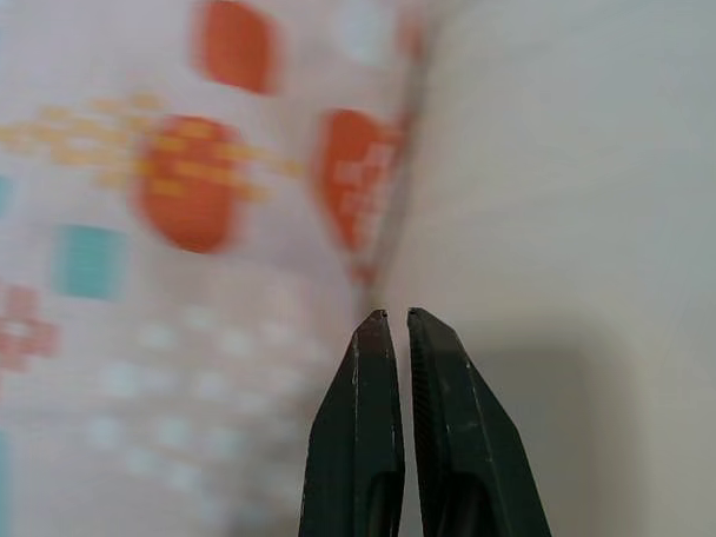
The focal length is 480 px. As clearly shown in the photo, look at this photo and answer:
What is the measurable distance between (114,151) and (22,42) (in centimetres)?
4.2

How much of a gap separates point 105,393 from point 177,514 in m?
0.037

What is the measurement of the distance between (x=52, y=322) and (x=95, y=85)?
0.066 metres

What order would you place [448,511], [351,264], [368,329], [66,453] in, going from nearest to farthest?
1. [448,511]
2. [368,329]
3. [66,453]
4. [351,264]

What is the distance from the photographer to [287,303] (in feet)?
0.466

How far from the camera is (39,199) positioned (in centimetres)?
12.5

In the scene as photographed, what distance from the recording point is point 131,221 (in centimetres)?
12.8

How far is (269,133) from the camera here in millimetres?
147

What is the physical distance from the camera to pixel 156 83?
132 millimetres

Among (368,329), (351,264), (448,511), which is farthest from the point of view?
(351,264)

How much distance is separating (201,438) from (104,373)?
0.099 ft

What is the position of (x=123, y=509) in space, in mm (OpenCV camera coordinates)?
(-60, 61, 120)

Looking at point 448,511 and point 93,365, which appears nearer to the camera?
point 448,511

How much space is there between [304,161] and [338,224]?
24mm

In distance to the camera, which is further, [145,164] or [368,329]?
[145,164]

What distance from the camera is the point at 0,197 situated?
124 mm

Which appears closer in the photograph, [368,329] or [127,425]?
[368,329]

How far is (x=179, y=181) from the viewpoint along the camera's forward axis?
13.3 centimetres

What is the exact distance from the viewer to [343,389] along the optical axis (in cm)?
8.2

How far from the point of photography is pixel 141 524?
0.121 metres

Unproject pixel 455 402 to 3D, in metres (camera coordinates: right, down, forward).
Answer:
(0.015, 0.021, 0.075)

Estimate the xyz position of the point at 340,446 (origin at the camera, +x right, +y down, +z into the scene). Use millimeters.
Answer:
(-3, 27, 72)
